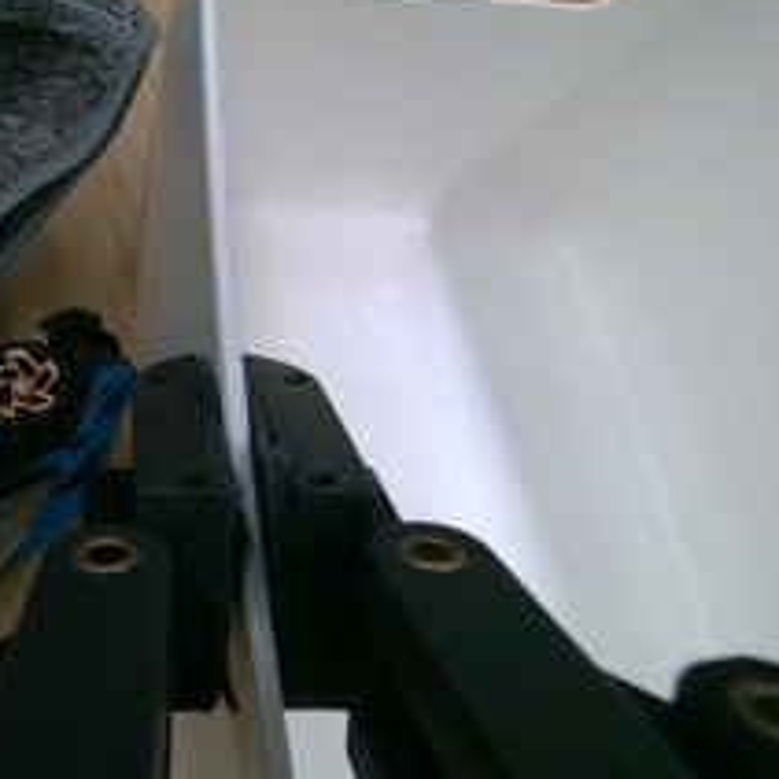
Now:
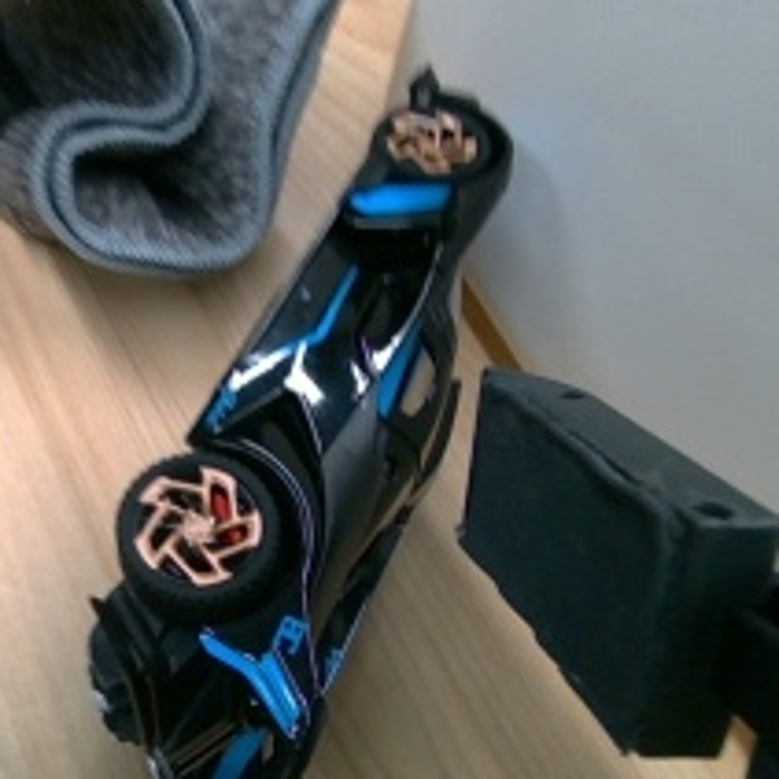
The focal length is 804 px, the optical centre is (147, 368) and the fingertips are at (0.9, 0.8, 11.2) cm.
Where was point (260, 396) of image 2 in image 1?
out of view
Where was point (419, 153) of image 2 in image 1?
[8, 387]
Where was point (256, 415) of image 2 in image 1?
out of view
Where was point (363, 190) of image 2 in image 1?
out of view
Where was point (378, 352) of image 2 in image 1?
out of view
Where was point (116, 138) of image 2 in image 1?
out of view
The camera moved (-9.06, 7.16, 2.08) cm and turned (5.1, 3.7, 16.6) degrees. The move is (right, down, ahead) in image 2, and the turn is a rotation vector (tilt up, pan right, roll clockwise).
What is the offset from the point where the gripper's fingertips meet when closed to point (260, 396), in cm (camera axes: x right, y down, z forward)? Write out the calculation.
Match in image 1: out of view, so can't triangulate
Estimated depth ≈ 12.3 cm
Right of the camera = (x − centre x) × depth ÷ focal length = (260 − 147) × 12.3 ÷ 804 = 1.7 cm
Down from the camera = (y − centre y) × depth ÷ focal length = (396 − 368) × 12.3 ÷ 804 = 0.4 cm
From the fingertips = (right, down, depth) − fingertips = (1.7, 0.4, 12.3) − (0.9, 0.8, 11.2) = (0.8, -0.4, 1.1) cm
If I closed now, would that point be between the fingertips? maybe
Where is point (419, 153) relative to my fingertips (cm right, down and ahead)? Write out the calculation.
Match in image 1: (8, 387)
Lens distortion: small
Corrected for the turn = (8, 387) rotated by (-5.1, -3.7, -16.6) degrees = (-25, 506)
Parallax in x = -25 − 419 = -444 px
Pixels from centre = -25 − 147 = -172 px
Depth = (focal length × move right − pixels from centre × move ahead) ÷ parallax = (804 × (-9.06) − (-172) × 2.08) ÷ (-444) = (-7284.24 − (-357.76)) ÷ (-444) = -6926.48 ÷ (-444) = 15.6 cm
Right of the camera = (x − centre x) × depth ÷ focal length = (419 − 147) × 15.6 ÷ 804 = 5.3 cm
Down from the camera = (y − centre y) × depth ÷ focal length = (153 − 368) × 15.6 ÷ 804 = -4.2 cm
From the fingertips = (right, down, depth) − fingertips = (5.3, -4.2, 15.6) − (0.9, 0.8, 11.2) = (4.4, -5.0, 4.4) cm
If I closed now, would that point be between the fingertips? no
